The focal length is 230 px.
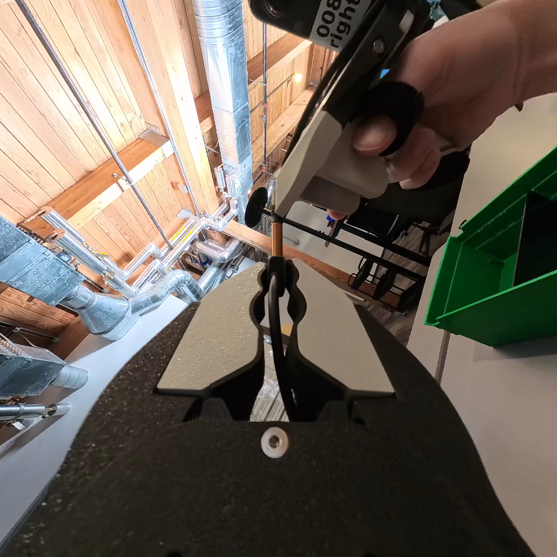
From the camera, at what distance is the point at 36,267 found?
5.379ft

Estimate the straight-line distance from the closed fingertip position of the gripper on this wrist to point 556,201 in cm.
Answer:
45.9

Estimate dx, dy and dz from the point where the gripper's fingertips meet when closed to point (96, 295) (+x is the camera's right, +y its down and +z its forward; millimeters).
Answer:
(-1755, 172, 2110)

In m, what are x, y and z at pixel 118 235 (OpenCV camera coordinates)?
(-1.943, -0.528, 2.843)

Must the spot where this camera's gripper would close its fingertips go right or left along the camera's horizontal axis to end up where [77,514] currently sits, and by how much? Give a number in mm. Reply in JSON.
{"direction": "left", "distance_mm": 33}

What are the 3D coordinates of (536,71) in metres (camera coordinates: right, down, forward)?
(0.156, -0.125, 0.141)

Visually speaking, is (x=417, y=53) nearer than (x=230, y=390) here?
No

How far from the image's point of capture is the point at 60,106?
1.852 m

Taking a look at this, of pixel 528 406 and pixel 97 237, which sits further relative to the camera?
pixel 97 237

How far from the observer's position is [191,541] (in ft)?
0.123

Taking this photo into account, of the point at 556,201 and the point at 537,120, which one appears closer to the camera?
the point at 556,201

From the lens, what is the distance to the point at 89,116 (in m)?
1.649

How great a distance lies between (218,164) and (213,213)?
0.896 meters

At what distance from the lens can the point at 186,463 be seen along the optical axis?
0.046 meters

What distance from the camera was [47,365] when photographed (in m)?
1.973

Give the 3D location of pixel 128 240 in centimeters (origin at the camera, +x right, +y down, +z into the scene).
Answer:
(-192.7, -48.9, 299.4)

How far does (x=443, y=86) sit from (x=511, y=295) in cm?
24.6

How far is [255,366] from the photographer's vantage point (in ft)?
0.229

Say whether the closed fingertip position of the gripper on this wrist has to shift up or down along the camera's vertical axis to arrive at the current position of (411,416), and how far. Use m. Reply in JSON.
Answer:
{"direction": "down", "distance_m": 0.043}

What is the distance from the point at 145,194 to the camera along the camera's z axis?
2918 millimetres

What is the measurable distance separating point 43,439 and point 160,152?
3.085 m

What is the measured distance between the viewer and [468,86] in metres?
0.143

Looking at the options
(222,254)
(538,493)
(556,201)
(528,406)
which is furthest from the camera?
(222,254)

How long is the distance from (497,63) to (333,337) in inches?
7.54

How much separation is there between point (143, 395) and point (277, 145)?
5.420m

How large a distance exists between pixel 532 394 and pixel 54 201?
303.7 cm

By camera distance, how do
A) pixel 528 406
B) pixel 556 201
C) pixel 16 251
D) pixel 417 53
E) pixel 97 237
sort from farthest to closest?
1. pixel 97 237
2. pixel 16 251
3. pixel 556 201
4. pixel 528 406
5. pixel 417 53
